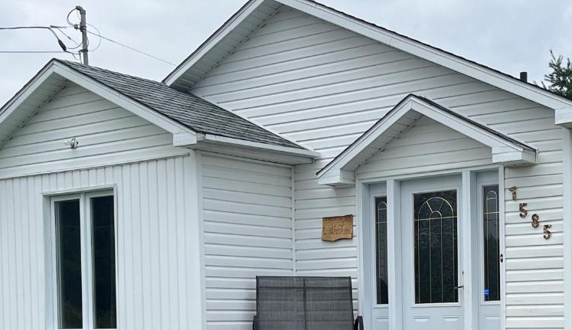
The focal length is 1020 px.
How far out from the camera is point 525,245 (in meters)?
9.80

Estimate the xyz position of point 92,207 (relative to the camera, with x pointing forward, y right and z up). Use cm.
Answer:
(1136, -217, -48)

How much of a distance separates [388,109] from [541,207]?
2.10 metres

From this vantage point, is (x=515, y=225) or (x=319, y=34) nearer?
(x=515, y=225)

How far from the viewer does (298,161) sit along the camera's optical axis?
1145cm

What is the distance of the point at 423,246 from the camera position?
10.6 metres

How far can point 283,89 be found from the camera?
38.8ft

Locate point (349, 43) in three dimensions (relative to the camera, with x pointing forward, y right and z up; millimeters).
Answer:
(11405, 706, 1354)

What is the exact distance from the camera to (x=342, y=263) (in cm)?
1108

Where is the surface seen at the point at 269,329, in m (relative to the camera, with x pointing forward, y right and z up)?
(10.39, -0.17, -1.68)

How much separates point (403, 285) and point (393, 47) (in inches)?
99.4

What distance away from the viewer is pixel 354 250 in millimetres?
11007

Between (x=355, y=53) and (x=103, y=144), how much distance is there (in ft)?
9.70

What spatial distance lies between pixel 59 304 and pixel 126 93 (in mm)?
2640

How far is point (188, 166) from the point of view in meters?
10.5

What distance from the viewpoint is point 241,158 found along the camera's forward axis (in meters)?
10.9

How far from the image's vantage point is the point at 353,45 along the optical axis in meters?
11.4

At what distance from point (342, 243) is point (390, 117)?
1633 mm

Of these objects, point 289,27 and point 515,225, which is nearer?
point 515,225

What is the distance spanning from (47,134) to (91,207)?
1102 millimetres

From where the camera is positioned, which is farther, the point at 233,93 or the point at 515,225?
the point at 233,93
